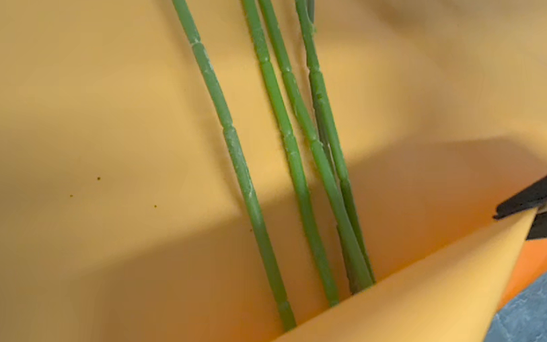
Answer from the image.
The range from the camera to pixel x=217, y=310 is 0.193 m.
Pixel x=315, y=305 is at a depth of 0.213 m.
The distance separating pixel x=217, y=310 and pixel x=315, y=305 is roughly 0.048 m.
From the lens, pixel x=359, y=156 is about 0.237 m away.
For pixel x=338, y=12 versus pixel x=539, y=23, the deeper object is pixel x=539, y=23.
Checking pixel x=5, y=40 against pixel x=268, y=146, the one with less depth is pixel x=5, y=40.
